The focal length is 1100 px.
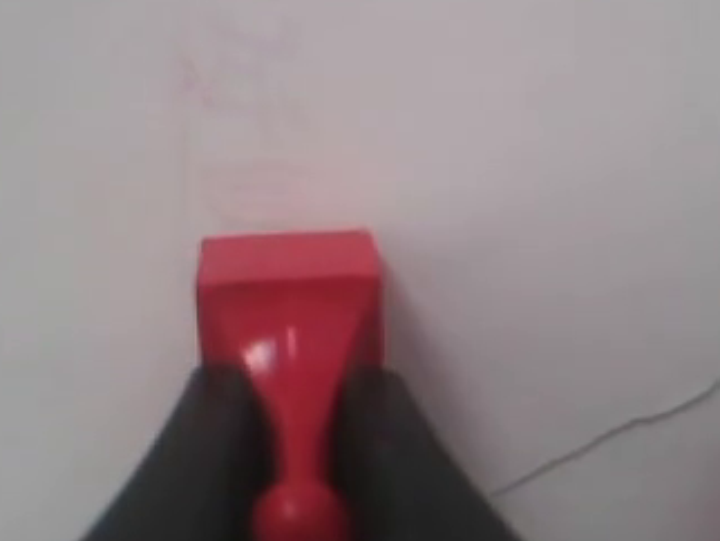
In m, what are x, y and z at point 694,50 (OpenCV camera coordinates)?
(0.040, -0.027, 0.136)

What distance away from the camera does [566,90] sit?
0.452ft

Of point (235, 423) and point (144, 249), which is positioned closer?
point (235, 423)

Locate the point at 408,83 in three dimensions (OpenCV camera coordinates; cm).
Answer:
(0.6, -2.4, 13.8)

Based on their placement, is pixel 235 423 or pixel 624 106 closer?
pixel 235 423

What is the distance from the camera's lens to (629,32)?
0.136 metres

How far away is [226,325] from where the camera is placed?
0.377 ft

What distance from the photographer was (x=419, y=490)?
94mm

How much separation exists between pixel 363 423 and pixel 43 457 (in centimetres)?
6.2

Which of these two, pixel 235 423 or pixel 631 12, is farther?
pixel 631 12

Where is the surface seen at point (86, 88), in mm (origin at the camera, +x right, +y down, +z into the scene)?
(-35, -23, 139)

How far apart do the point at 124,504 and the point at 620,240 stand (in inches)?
2.97

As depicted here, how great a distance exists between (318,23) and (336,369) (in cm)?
4.8

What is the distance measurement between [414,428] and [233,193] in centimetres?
4.8

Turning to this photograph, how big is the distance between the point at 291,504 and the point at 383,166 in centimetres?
5.3

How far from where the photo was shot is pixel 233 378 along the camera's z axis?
4.58 inches

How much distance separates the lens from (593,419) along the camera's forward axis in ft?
0.480

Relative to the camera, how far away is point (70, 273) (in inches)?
5.68

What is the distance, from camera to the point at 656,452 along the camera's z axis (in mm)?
147

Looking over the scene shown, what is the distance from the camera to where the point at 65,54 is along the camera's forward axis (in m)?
0.138
